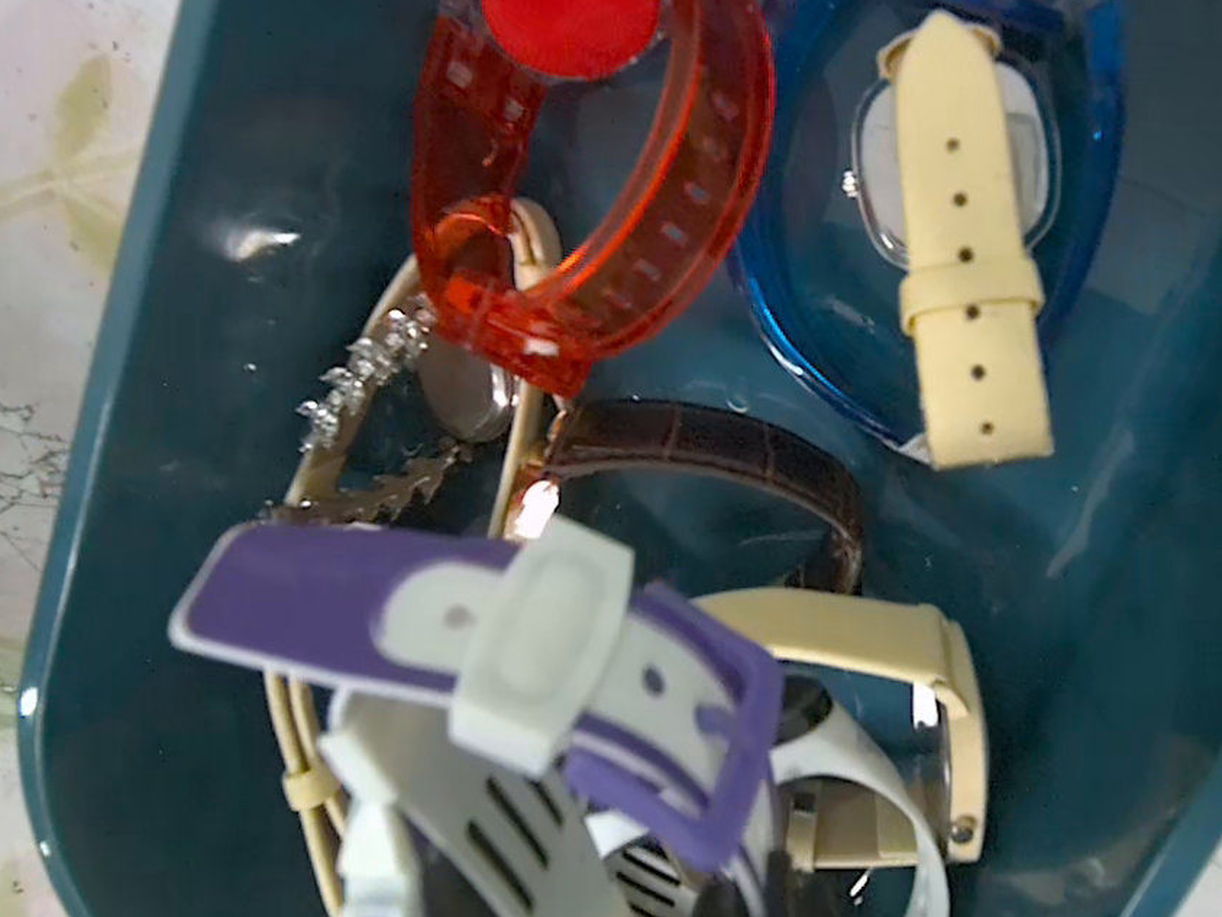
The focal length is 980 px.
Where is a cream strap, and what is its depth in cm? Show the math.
Pixel: (963, 236)
Edge pixels: (939, 13), (989, 463)
Size in the image = √((989 - 939)² + (463 - 13)²) = 453 px
Actual size ≈ 5.5 cm
Depth = focal length × actual size / size in the image = 980 × 5.5 / 453 = 11.9 cm
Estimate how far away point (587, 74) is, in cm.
17.4
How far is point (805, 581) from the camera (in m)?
0.186
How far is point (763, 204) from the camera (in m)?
0.181
